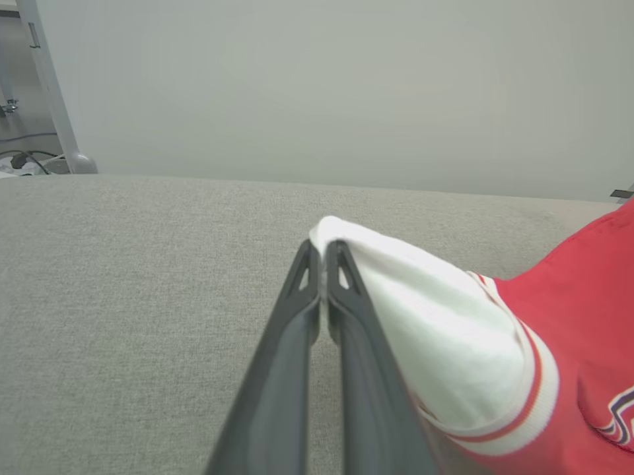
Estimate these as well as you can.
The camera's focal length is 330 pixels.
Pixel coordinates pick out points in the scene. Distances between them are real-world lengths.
Measured point to point, point (593, 123) and point (459, 209) are 18.0 inches apart.
The distance from point (30, 438) to point (341, 177) is 22.4 inches.
Between point (119, 385) and point (459, 209), the nearer to the camera turns out to be point (119, 385).
